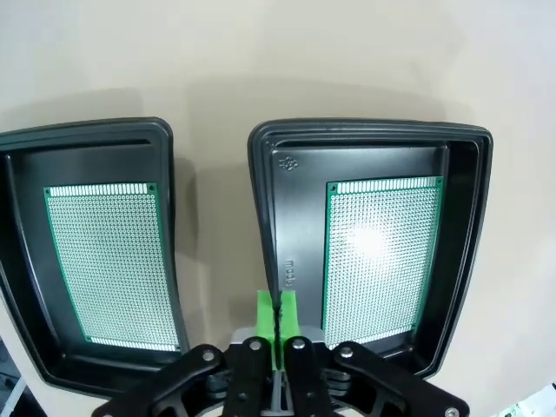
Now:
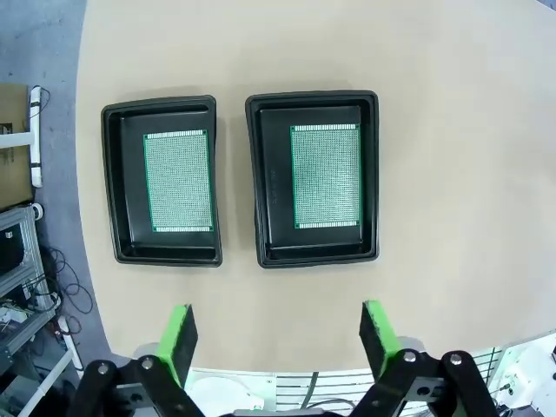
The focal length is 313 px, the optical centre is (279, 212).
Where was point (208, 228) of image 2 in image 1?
[173, 348]
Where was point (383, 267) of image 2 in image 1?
hidden
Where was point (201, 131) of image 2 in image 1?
[145, 186]
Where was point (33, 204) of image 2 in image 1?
out of view
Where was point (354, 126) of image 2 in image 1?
[434, 181]
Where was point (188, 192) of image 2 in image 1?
[133, 291]
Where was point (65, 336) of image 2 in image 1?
hidden
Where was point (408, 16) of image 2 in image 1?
[512, 4]
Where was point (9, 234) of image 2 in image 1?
out of view
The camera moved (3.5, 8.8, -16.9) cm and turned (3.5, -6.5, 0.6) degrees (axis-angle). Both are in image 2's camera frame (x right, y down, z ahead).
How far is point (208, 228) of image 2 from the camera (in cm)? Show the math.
In image 1: (173, 348)
Lens distortion: too large to triangulate
Estimated depth: about 36.9 cm
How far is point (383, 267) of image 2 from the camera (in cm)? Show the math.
In image 1: hidden, so can't triangulate
Estimated depth: about 38.6 cm
